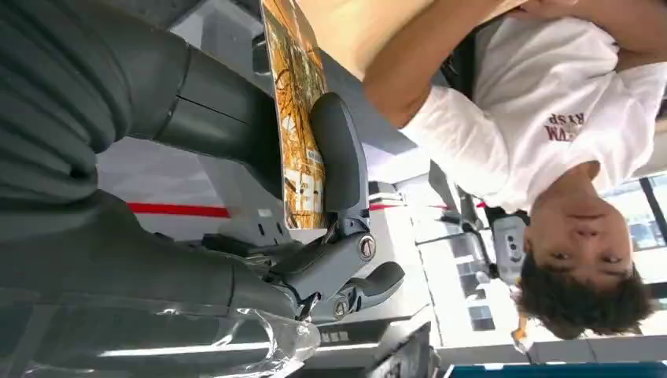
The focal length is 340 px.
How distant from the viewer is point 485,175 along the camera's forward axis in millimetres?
674

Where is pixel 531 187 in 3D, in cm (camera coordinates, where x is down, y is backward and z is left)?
(-0.9, -68.3, -39.9)

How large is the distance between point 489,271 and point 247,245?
143.6 centimetres

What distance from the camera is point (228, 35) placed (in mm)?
1433

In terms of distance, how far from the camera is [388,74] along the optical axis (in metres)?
0.57

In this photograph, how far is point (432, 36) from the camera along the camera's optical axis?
515 millimetres

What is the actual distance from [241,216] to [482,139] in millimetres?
848

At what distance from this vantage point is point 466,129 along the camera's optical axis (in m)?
0.64

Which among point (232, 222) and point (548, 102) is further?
point (232, 222)

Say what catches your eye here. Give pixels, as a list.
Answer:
- orange card [297, 118]

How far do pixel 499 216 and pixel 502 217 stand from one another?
0.102ft

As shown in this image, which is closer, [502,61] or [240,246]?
[502,61]

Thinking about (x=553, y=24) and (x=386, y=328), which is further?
(x=386, y=328)

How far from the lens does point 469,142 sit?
647 millimetres

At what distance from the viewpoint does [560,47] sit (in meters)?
0.68

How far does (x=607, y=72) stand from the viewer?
69.5cm

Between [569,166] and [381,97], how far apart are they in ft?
1.34

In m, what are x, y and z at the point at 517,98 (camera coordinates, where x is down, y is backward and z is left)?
(-0.185, -0.675, -0.367)
